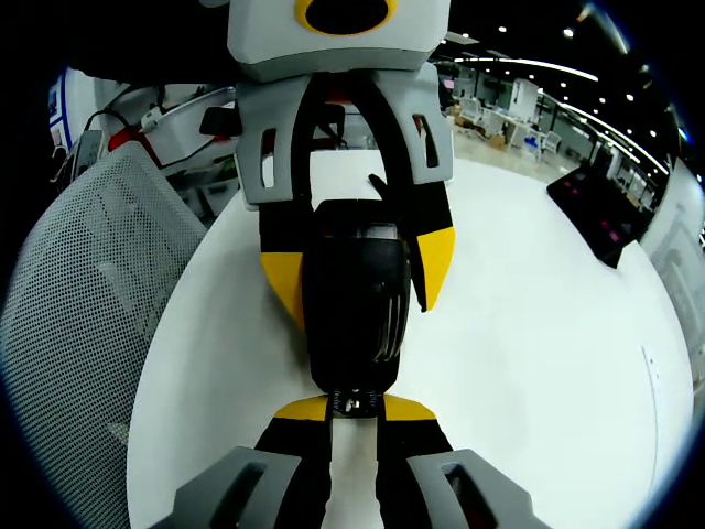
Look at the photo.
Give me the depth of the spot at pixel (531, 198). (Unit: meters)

0.318 meters

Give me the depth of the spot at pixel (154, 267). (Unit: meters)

0.178 meters

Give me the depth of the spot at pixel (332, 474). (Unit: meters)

0.095 meters

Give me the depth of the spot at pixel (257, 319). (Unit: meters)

0.161 meters

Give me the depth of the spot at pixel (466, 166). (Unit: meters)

0.372 meters

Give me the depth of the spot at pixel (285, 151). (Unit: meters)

0.091 meters

